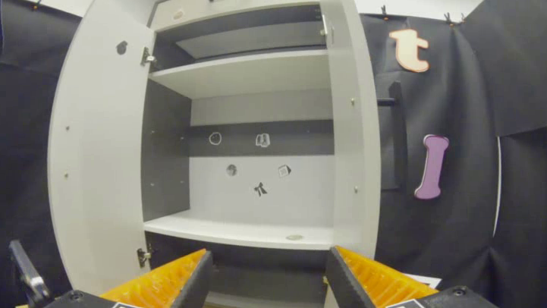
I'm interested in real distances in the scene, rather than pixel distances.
Query: Now find how far the spot at pixel x=246, y=298 is from the spot at pixel x=292, y=205.
Result: Around 34.0 centimeters.
Query: How far from the spot at pixel x=291, y=24 is the spot at pixel x=252, y=80?
Result: 21.4 centimeters or so.
Query: Has the spot at pixel x=291, y=24 got more than 30 centimeters of space between it and the camera?
Result: Yep
Query: If I'm looking through this camera, how far away is the spot at pixel x=406, y=44?
Result: Roughly 91.7 centimeters.
